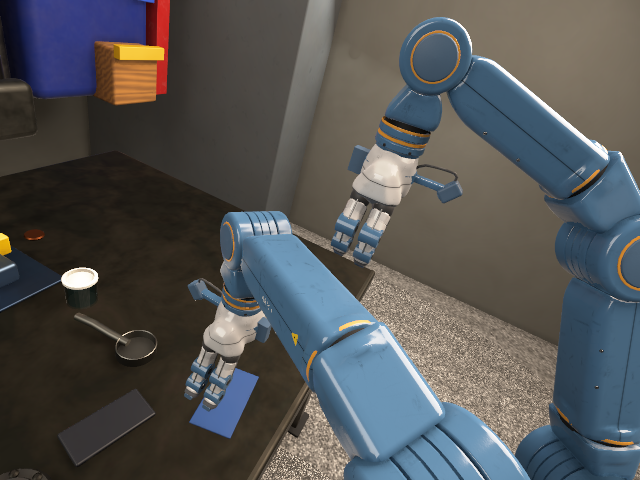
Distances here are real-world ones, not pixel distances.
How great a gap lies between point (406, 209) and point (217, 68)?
1543 mm

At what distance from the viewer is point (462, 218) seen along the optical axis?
2.49m

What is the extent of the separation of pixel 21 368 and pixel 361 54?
91.39 inches

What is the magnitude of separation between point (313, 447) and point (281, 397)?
38.28 inches

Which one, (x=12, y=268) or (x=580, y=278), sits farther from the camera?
(x=12, y=268)

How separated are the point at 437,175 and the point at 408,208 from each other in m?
0.31

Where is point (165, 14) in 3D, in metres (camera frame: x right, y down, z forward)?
(-0.845, -1.234, 2.018)

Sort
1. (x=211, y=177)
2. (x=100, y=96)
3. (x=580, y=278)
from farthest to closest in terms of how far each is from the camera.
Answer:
(x=211, y=177)
(x=100, y=96)
(x=580, y=278)

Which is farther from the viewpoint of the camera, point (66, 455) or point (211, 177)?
point (211, 177)

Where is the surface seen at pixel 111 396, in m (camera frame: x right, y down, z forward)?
(-0.376, 0.282, 0.665)

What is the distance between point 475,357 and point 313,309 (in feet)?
7.53

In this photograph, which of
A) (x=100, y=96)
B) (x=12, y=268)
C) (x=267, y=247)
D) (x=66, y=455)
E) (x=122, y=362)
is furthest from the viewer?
(x=100, y=96)

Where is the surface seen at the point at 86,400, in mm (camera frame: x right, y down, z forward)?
(-410, 282, 648)

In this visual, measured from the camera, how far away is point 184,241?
1.09 m

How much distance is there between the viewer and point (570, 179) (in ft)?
1.26

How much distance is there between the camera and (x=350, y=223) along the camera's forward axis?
0.43 metres

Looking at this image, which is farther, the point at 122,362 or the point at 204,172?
the point at 204,172

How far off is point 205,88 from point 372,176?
2.29 metres

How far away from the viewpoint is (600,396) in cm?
43.4

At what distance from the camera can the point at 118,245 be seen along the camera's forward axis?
1.00 m

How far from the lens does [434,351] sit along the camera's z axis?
222.1 cm

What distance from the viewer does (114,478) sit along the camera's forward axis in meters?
0.56

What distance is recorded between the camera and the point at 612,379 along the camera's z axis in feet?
1.41
